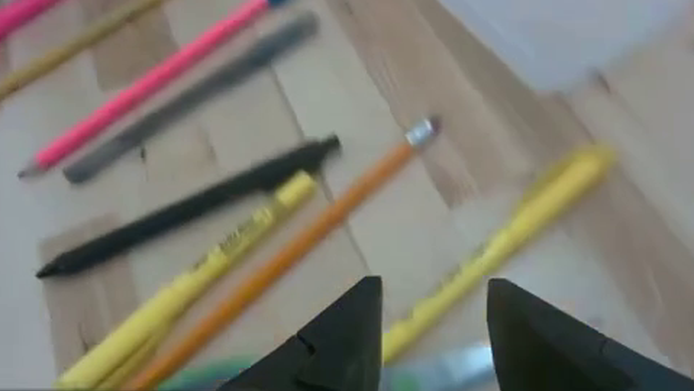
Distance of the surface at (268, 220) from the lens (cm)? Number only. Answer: 21.3
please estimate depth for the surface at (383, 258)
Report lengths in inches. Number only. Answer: 8.0
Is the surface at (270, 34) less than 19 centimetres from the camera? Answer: nope
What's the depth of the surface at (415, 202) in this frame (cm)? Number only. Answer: 21.4
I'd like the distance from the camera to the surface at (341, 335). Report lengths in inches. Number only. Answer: 2.9
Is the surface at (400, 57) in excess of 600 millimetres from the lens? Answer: nope
